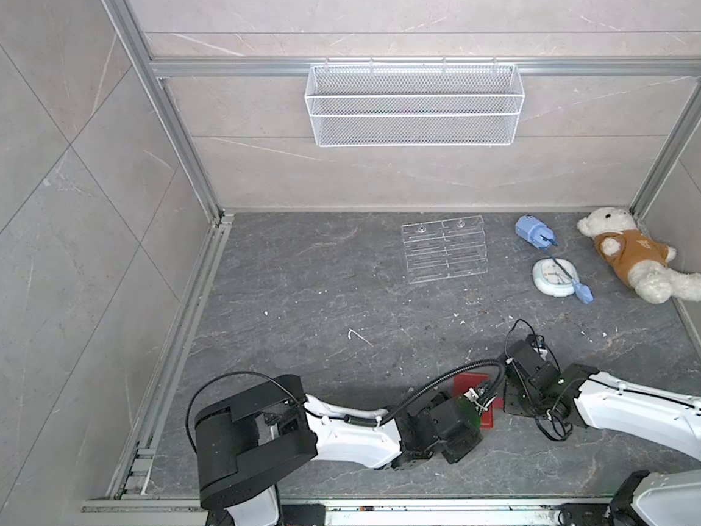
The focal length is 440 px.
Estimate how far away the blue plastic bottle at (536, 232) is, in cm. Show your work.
Physical span ≈ 11.6 cm
Edges: (516, 220), (556, 243)
Apparent span = sqrt((556 - 516)^2 + (243 - 220)^2) = 46 px
Distance from the camera = focal length * physical span / apparent span = 440 * 11.6 / 46 = 111.0 cm
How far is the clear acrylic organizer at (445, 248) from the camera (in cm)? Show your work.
Physical span ≈ 14.2 cm
Edges: (442, 220), (448, 277)
Apparent span = sqrt((448 - 442)^2 + (277 - 220)^2) = 57 px
Distance from the camera = focal length * physical span / apparent span = 440 * 14.2 / 57 = 109.6 cm
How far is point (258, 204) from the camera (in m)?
1.247
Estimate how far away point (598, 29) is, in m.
0.893
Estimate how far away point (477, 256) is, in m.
1.121
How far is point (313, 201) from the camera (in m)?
1.252
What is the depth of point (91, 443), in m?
0.784
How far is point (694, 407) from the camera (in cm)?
49.3
